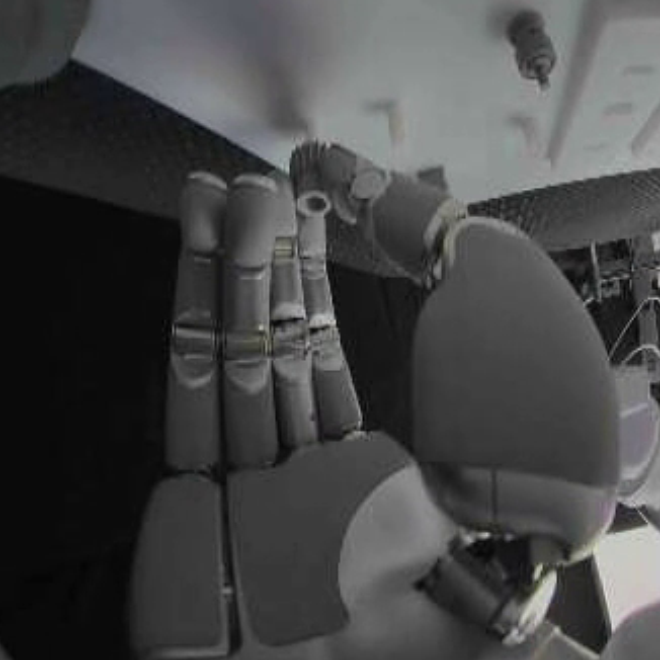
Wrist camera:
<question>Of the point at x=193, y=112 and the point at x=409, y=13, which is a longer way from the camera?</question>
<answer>point at x=193, y=112</answer>
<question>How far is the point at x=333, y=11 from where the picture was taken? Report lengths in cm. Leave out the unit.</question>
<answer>5.9</answer>
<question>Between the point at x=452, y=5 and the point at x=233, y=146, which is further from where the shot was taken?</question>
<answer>point at x=233, y=146</answer>
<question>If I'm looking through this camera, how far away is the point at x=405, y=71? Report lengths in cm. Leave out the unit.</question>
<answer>8.2</answer>
